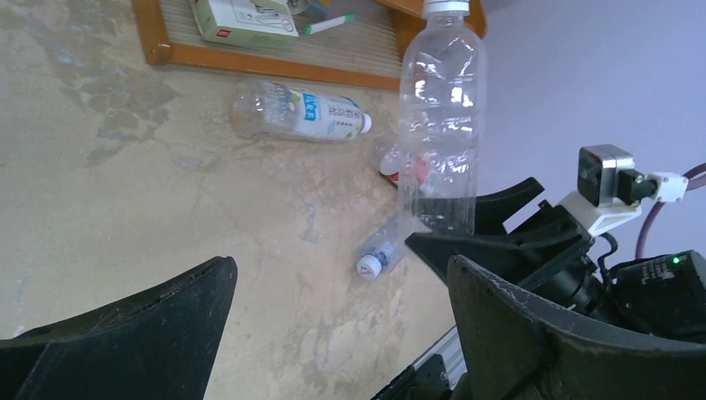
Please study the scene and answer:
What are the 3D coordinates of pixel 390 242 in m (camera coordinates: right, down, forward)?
(0.050, 0.059, 0.541)

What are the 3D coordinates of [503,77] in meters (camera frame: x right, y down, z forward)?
(0.260, -0.225, 0.638)

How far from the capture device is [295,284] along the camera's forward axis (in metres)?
0.448

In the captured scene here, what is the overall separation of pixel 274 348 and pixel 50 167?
10.98 inches

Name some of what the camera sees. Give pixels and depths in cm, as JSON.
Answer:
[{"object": "small white-capped bottle", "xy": [379, 254], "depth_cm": 50.8}, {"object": "blue-labelled bottle", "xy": [300, 112], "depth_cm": 42.2}]

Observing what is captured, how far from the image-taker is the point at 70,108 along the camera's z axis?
1.024ft

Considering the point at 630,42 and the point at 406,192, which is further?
the point at 630,42

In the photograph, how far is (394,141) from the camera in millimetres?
650

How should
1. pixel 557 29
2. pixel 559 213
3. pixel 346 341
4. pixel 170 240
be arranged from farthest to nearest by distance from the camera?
pixel 557 29
pixel 346 341
pixel 170 240
pixel 559 213

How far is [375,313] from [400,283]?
79 mm

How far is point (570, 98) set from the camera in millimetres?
578

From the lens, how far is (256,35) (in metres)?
0.408

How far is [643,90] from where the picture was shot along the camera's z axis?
0.519 m

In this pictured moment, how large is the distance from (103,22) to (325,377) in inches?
18.09

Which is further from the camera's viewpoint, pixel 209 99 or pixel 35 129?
pixel 209 99

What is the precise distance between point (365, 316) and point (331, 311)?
65 mm

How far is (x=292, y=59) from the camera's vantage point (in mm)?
499

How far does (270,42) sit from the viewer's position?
0.437m
